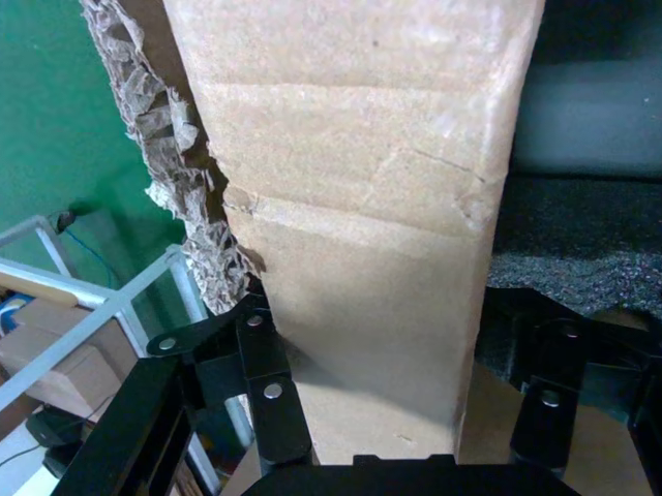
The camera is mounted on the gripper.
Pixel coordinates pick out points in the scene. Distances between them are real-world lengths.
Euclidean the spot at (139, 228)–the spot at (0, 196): 0.8 m
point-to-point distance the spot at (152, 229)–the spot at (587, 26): 1.7 m
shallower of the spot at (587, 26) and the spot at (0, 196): the spot at (587, 26)
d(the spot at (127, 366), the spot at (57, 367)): 0.2 m
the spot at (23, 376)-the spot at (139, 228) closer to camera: the spot at (23, 376)
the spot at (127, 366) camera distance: 1.2 m
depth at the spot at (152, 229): 1.7 m
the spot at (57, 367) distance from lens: 1.1 m
